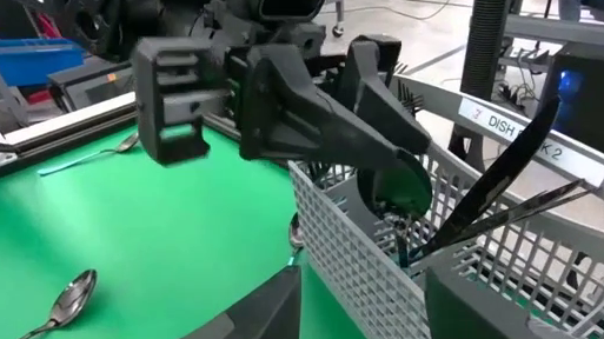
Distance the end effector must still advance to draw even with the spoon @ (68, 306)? roughly 22.3 centimeters
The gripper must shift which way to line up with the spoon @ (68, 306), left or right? left
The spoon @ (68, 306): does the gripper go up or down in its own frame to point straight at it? down
